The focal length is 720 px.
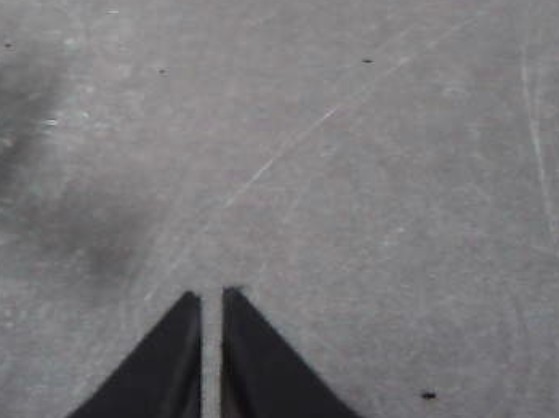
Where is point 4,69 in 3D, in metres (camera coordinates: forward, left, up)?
(0.409, 0.162, 0.082)

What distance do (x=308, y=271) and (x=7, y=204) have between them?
0.138 meters

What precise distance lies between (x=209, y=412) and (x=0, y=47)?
29.0 cm

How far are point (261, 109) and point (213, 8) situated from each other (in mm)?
136

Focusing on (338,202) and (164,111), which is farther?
(164,111)

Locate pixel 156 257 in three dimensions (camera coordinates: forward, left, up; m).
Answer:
(0.300, 0.051, -0.020)

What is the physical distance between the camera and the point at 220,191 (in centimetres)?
33.7

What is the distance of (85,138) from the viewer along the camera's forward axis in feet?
1.185

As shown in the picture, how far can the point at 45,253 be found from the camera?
0.295 metres

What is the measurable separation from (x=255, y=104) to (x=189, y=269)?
13.4 centimetres

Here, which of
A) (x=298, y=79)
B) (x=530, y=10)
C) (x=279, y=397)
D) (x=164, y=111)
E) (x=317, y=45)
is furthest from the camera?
(x=530, y=10)

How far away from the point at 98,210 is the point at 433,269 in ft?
0.479

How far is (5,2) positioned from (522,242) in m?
0.369

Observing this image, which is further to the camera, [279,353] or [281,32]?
[281,32]

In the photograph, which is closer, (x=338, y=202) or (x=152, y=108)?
(x=338, y=202)

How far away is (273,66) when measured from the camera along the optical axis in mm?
435

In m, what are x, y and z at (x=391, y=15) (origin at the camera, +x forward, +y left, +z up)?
(0.503, -0.078, 0.135)

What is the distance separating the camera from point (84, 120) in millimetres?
374

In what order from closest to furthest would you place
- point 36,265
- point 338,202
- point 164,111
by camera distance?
1. point 36,265
2. point 338,202
3. point 164,111

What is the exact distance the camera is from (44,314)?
0.271 meters

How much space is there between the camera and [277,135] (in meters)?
0.377

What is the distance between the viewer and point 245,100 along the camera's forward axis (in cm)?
40.3

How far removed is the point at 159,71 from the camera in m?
0.421
